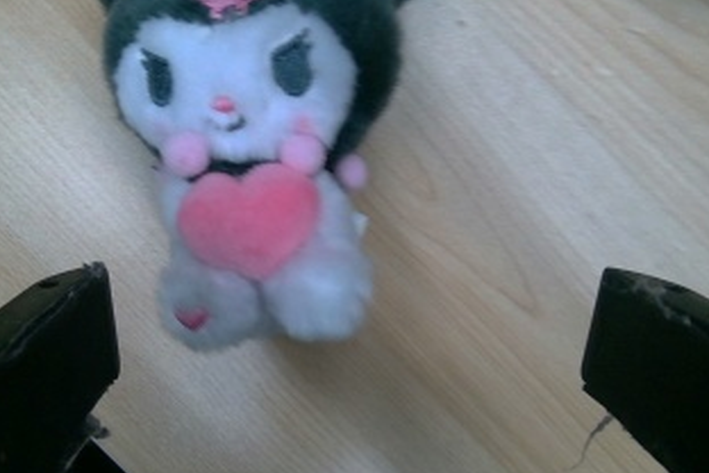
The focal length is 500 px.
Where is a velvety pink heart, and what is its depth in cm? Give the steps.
Position in the image: (251, 214)
Endpoints: (189, 195), (310, 236)
Size in the image = √((310 - 189)² + (236 - 195)²) = 128 px
Actual size ≈ 2.9 cm
Distance from the camera = focal length · actual size / size in the image = 500 · 2.9 / 128 = 11.3 cm
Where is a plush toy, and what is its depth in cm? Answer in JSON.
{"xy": [253, 73], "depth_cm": 10.9}
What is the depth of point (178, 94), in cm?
11.1
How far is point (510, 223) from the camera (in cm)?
15.4
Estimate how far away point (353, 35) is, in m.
0.107
